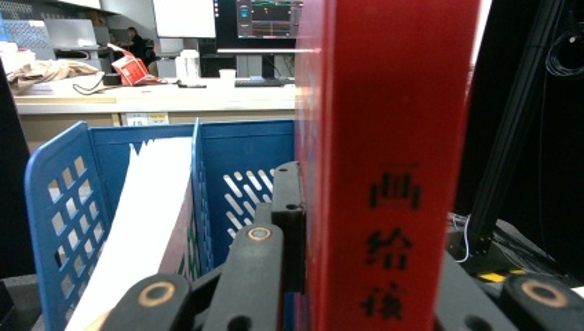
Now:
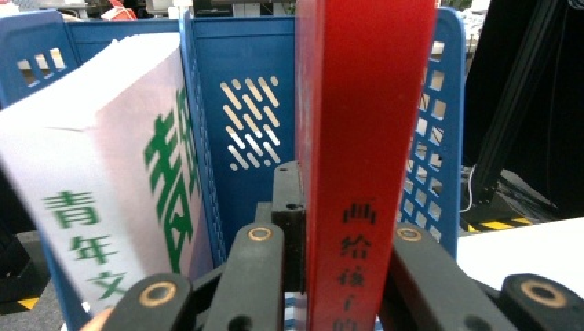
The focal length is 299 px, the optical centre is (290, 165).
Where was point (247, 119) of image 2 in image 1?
[246, 205]
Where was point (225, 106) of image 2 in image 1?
[226, 195]
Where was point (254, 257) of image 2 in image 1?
on the gripper
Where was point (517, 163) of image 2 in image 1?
[511, 212]
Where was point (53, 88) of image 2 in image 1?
[94, 287]
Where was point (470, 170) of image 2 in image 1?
[465, 219]
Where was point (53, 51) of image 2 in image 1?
[76, 160]
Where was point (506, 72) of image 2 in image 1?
[495, 126]
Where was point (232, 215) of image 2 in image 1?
hidden
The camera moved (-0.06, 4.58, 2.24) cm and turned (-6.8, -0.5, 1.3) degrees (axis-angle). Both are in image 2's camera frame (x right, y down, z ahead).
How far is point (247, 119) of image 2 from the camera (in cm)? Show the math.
Same point in image 1: (246, 205)
Lens distortion: small
Without the rotation = (246, 205) rotated by (6.8, 0.5, -1.3) degrees = (250, 170)
Disparity in y = 170 - 119 = 51 px
Pixels from centre = 170 - 165 = 5 px
Depth = (focal length · move down - pixels from centre · move ahead) / disparity = (299 · 4.58 - 5 · 2.24) / 51 = (1369.42 - 11.2) / 51 = 1358.22 / 51 = 26.6 cm
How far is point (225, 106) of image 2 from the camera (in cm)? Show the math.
Same point in image 1: (226, 195)
Lens distortion: small
Without the rotation = (226, 195) rotated by (6.8, 0.5, -1.3) degrees = (229, 161)
Disparity in y = 161 - 106 = 55 px
Pixels from centre = 161 - 165 = -4 px
Depth = (focal length · move down - pixels from centre · move ahead) / disparity = (299 · 4.58 - (-4) · 2.24) / 55 = (1369.42 - (-8.96)) / 55 = 1378.38 / 55 = 25.1 cm
